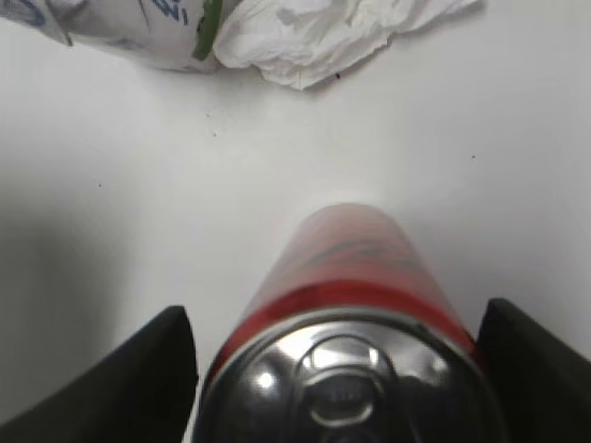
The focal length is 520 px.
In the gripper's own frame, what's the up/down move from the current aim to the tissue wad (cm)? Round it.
up 6 cm
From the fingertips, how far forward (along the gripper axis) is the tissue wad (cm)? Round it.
10 cm
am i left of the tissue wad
no
